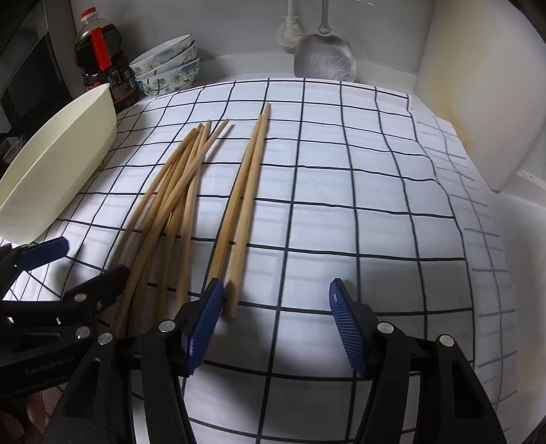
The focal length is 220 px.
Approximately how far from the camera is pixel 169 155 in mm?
208

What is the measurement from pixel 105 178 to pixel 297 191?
0.716 ft

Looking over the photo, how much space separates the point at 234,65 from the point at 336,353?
452mm

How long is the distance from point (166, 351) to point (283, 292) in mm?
79

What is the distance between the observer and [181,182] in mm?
173

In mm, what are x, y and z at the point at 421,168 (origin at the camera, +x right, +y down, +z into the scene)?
(144, -54, 175)

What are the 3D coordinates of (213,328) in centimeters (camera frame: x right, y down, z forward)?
(-2.9, 5.0, 9.3)

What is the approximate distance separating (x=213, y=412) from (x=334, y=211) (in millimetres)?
154

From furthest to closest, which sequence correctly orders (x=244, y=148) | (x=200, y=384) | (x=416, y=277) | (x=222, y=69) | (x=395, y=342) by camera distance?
(x=222, y=69)
(x=244, y=148)
(x=416, y=277)
(x=200, y=384)
(x=395, y=342)

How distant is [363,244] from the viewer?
140 mm

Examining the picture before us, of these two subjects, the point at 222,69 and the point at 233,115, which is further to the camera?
the point at 222,69

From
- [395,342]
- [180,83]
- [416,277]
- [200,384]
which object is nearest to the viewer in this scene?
[395,342]

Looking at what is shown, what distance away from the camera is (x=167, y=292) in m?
0.125

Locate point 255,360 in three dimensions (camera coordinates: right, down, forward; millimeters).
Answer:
(-10, 75, 103)

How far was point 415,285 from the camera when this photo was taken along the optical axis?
12.0 cm

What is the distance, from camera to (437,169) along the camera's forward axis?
180 millimetres

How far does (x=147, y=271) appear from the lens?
132 millimetres

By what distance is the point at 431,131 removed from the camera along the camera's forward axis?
212mm

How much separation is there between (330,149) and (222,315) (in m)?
0.168

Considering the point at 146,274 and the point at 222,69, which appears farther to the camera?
the point at 222,69

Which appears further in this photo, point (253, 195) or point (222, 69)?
point (222, 69)

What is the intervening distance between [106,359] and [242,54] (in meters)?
0.455

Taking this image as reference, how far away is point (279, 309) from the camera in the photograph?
0.120m
